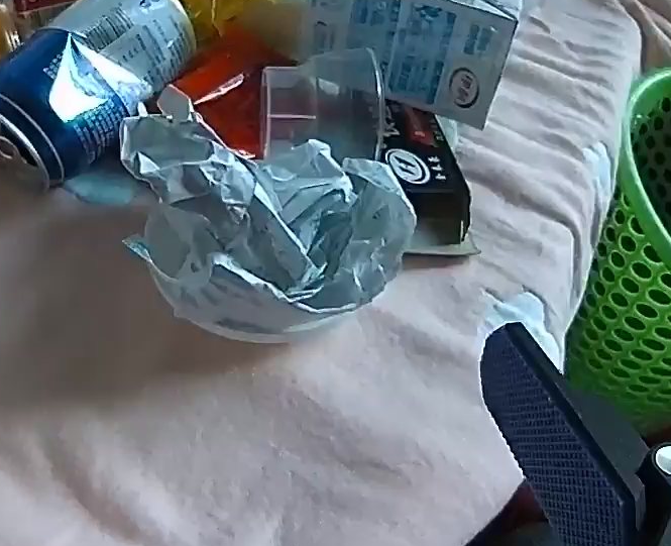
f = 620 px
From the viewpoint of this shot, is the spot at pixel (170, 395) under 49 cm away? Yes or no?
yes

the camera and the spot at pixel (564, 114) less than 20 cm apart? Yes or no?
no

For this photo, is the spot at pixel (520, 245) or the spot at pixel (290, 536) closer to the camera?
That would be the spot at pixel (290, 536).

